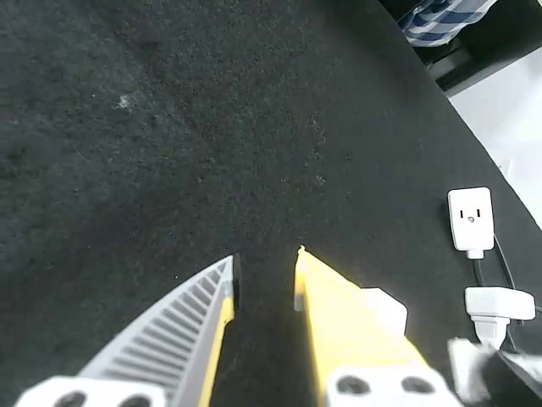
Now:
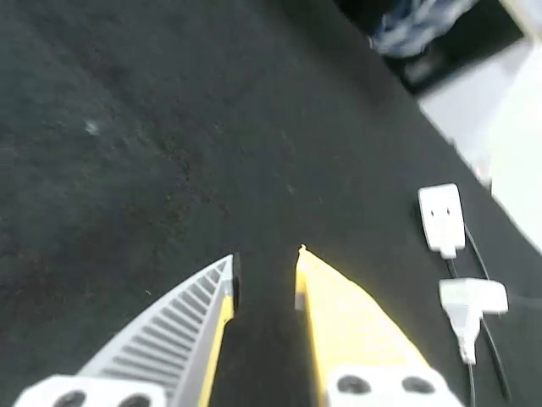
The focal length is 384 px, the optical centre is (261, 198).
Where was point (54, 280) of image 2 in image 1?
[83, 257]
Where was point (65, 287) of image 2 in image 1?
[94, 265]
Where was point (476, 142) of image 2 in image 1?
[494, 144]
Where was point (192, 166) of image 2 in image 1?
[223, 149]
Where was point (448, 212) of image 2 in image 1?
[478, 214]
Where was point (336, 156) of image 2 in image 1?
[366, 147]
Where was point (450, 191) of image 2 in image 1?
[482, 194]
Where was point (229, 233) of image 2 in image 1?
[257, 220]
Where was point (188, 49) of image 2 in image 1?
[223, 27]
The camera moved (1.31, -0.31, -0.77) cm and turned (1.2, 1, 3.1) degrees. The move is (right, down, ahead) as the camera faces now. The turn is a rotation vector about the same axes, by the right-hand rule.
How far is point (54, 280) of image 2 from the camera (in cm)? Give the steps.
Match in image 1: (83, 257)
Lens distortion: small
Corrected for the turn = (83, 257) rotated by (-1.2, -1, -3.1) degrees = (78, 276)
Shift in x = 78 - 54 = 24 px
Pixels from centre = 78 - 261 = -183 px
Depth = (focal length * move right - pixels from centre * move ahead) / shift = (384 * 1.31 - (-183) * (-0.77)) / 24 = (503.04 - 140.91) / 24 = 362.13 / 24 = 15.1 cm
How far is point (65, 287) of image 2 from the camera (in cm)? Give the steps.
Match in image 1: (94, 265)
Lens distortion: small
Corrected for the turn = (94, 265) rotated by (-1.2, -1, -3.1) degrees = (89, 283)
Shift in x = 89 - 65 = 24 px
Pixels from centre = 89 - 261 = -172 px
Depth = (focal length * move right - pixels from centre * move ahead) / shift = (384 * 1.31 - (-172) * (-0.77)) / 24 = (503.04 - 132.44) / 24 = 370.6 / 24 = 15.4 cm
